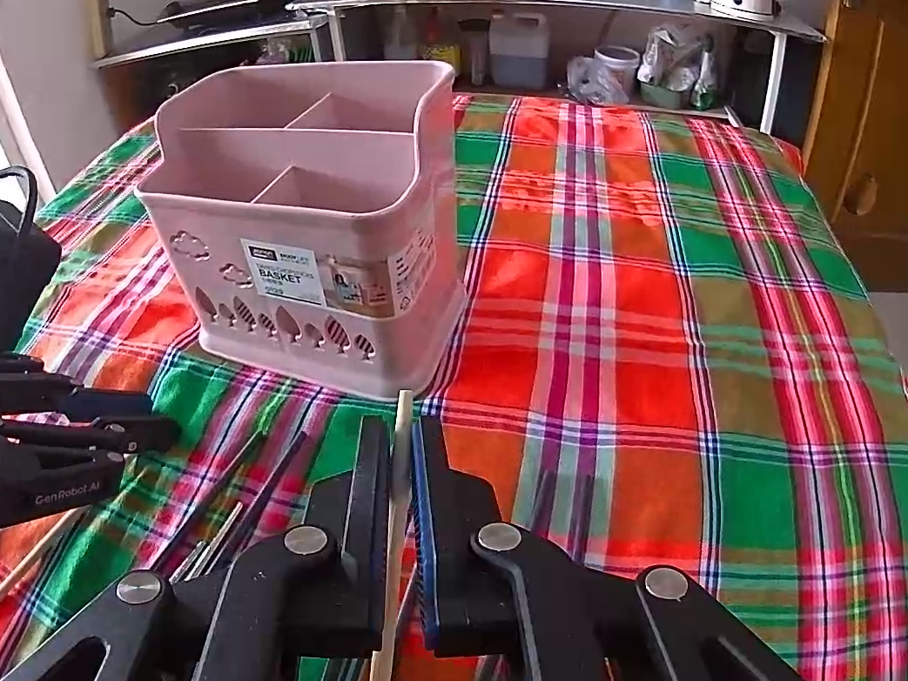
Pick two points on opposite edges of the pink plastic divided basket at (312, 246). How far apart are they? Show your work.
Physical size ~ 17.3 cm
Edges: (299, 63), (302, 380)
Apparent size = sqrt((302 - 299)**2 + (380 - 63)**2) = 317 px
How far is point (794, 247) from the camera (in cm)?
31.2
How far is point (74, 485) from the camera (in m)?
0.169
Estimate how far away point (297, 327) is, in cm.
26.5
